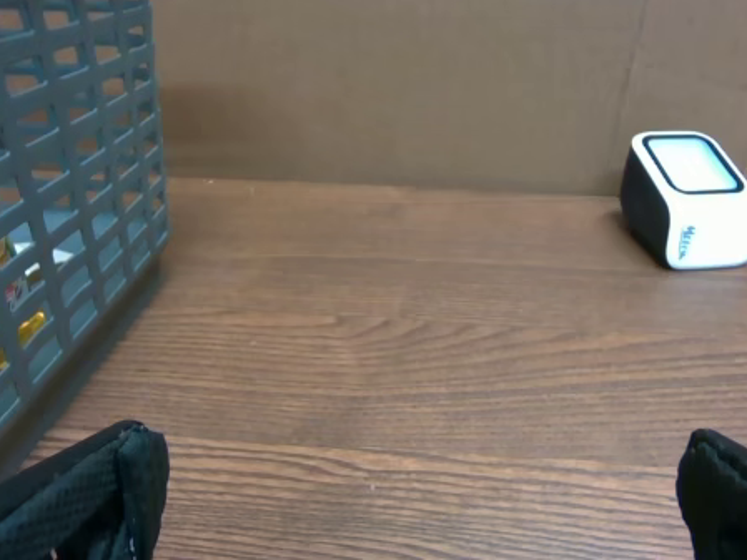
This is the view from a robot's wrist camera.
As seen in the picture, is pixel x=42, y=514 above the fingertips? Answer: no
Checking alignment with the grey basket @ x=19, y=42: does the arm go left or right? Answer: left
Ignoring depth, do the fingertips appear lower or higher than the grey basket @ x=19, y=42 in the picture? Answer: lower
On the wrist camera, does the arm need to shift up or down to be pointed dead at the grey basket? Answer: up
